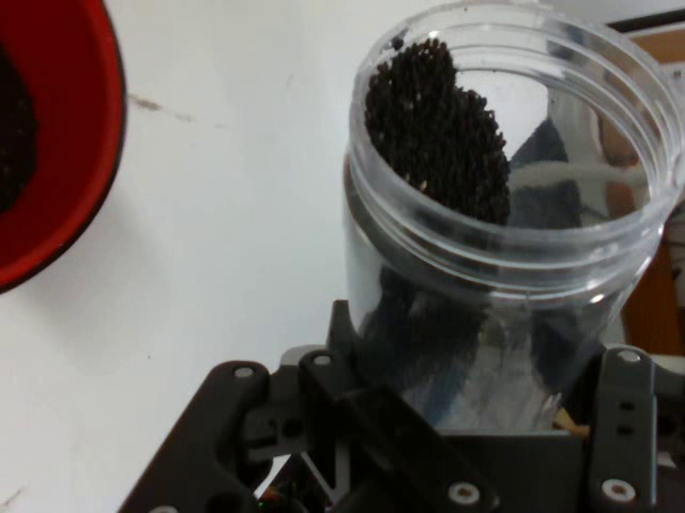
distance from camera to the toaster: not in the image
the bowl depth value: 26 cm
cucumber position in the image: not in frame
